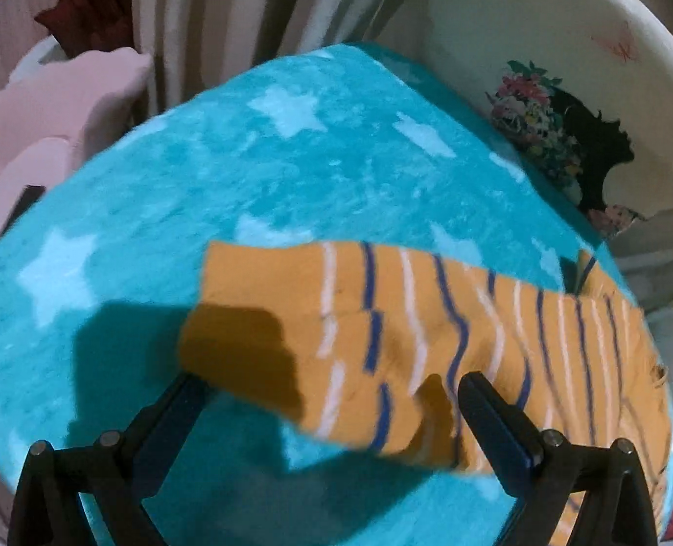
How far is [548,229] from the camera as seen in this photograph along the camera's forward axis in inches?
9.00

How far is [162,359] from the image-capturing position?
4.13 inches

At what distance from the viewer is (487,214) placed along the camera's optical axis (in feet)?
0.660

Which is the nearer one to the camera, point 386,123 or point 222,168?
point 222,168

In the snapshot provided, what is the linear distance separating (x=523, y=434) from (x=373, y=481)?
0.246 ft

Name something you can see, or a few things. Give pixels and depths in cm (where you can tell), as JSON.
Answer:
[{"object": "turquoise star blanket", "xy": [188, 192], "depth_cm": 13.8}, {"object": "pink furniture", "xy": [57, 120]}]

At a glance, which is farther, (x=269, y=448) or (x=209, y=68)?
(x=209, y=68)

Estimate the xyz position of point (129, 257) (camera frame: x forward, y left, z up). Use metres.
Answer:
(0.116, 0.096, 0.008)

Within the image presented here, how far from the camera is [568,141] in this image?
0.660 ft

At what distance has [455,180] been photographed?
0.205 m

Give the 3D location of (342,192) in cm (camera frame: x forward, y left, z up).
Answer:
(16.6, -0.4, 4.6)

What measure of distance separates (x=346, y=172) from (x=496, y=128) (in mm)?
211

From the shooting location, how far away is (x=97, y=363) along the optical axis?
9.3cm

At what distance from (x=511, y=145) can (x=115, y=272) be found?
0.348m

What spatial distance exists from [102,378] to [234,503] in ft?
0.247

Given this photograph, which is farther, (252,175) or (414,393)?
(252,175)

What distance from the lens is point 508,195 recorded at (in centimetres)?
22.4

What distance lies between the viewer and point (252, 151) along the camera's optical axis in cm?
15.8
